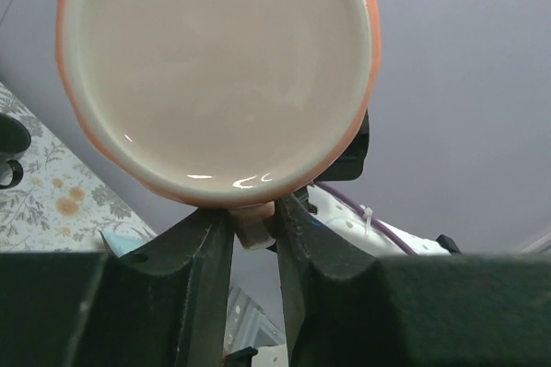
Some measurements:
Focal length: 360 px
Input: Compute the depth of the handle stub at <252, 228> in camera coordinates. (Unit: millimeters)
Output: 120 mm.
